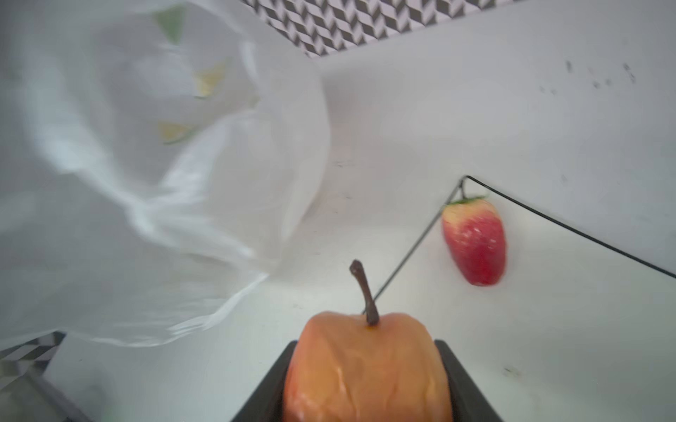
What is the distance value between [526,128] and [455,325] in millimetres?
230

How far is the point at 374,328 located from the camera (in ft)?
0.270

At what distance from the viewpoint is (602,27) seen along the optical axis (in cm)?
30.3

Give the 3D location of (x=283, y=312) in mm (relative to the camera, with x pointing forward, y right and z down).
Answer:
(292, -77, 116)

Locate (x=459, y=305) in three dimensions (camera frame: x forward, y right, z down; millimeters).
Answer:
(223, 106, 82)

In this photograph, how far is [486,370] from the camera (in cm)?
19.6

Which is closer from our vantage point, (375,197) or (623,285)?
(623,285)

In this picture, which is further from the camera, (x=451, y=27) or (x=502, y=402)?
(x=451, y=27)

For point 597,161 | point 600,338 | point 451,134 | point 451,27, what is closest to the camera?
point 600,338

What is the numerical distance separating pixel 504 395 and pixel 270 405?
209 mm

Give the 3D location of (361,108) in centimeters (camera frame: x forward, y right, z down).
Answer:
(41.4, 2.6, -16.9)

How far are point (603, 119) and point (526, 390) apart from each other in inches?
10.65

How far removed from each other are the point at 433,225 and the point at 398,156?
11.3 cm

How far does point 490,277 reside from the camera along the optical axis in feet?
0.673

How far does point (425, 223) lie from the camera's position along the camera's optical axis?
10.78 inches

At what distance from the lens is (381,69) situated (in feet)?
1.452

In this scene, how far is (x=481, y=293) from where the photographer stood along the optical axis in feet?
0.725

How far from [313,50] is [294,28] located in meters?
0.055

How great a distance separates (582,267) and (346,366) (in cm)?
24.2

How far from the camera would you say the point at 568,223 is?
0.222m

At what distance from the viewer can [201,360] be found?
0.304 m

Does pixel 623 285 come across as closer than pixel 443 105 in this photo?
Yes

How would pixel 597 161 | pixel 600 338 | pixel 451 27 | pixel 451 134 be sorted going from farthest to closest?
pixel 451 27 > pixel 451 134 > pixel 597 161 > pixel 600 338
